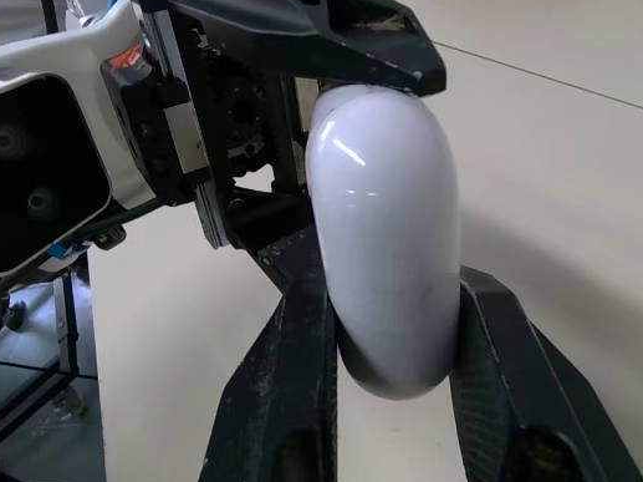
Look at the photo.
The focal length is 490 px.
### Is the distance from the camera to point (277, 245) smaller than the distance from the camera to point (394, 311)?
nope

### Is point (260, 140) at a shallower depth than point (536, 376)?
nope

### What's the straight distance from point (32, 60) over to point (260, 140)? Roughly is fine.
0.07 metres

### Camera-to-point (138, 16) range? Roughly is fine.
0.13 metres

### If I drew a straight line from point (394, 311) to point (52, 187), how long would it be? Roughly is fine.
0.12 metres

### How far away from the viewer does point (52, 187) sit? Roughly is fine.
0.14 metres

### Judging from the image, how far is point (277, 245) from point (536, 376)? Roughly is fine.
0.09 metres

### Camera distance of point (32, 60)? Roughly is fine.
0.14 metres

